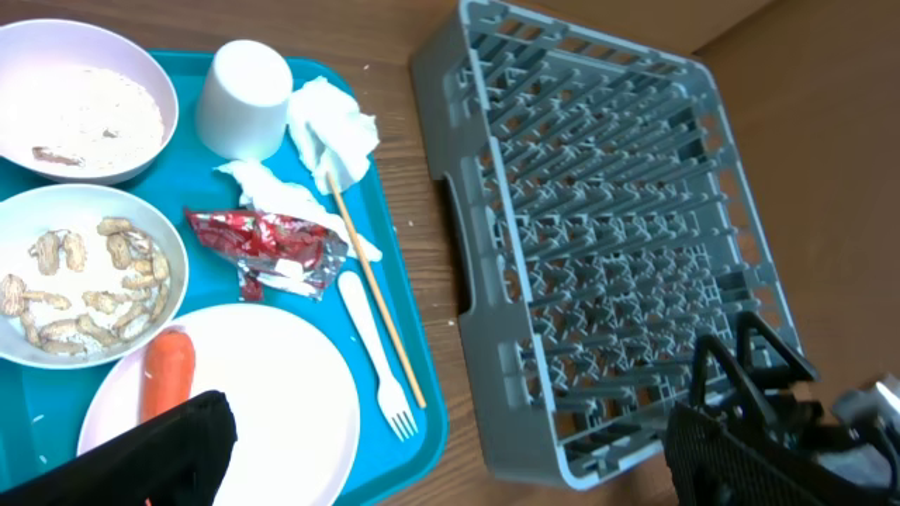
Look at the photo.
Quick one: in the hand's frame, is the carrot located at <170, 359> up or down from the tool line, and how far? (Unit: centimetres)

down by 13.0

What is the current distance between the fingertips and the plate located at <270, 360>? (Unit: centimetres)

32.0

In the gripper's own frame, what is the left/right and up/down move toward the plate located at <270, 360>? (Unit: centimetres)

left by 14.8 and down by 17.1

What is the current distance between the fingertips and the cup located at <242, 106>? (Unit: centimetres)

32.4

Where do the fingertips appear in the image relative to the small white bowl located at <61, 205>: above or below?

below

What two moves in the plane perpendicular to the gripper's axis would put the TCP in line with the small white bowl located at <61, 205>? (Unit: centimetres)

left by 26.1 and down by 3.2

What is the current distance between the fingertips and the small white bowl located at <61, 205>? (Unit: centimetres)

33.9

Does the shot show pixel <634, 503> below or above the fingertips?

below

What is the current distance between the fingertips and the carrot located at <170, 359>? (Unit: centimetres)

29.2

